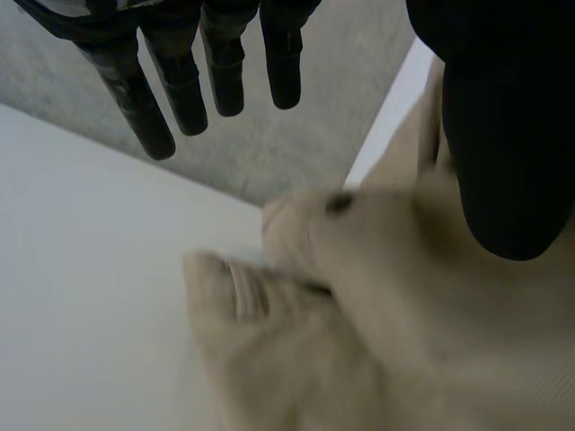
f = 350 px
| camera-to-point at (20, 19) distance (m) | 0.433 |
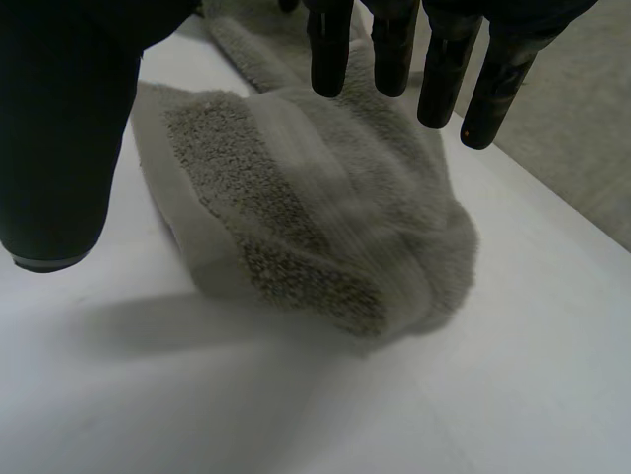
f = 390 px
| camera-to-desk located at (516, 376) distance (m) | 0.215 |
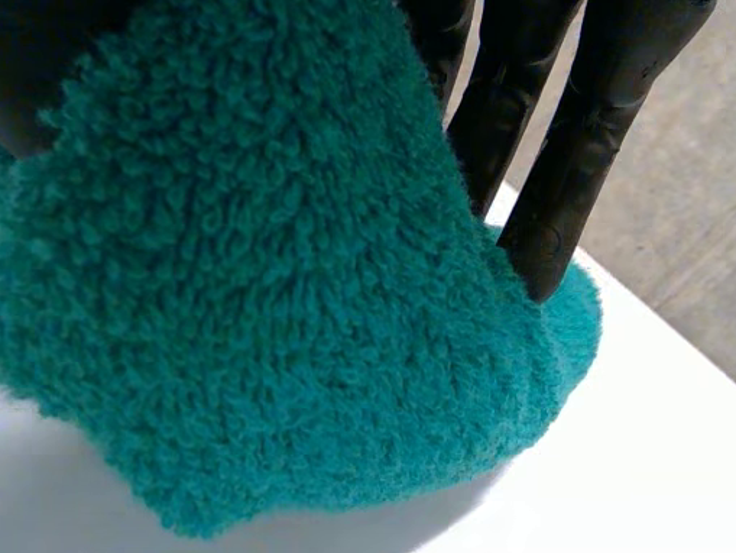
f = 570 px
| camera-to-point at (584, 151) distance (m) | 0.121 |
